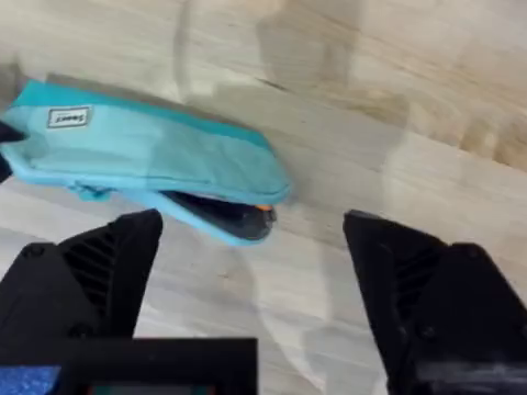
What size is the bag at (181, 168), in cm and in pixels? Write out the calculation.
True size ≈ 22.5 cm
Opposite edges: (4, 114), (283, 199)
Size in pixels = √((283 - 4)² + (199 - 114)²) = 292 px
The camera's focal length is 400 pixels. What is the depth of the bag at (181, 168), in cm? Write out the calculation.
Distance = focal length × true size / size in pixels = 400 × 22.5 / 292 = 30.8 cm
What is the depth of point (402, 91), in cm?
34.5
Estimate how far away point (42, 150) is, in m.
0.286
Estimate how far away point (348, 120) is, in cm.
35.6
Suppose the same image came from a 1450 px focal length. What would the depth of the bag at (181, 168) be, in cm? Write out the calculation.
Distance = focal length × true size / size in pixels = 1450 × 22.5 / 292 = 111.7 cm
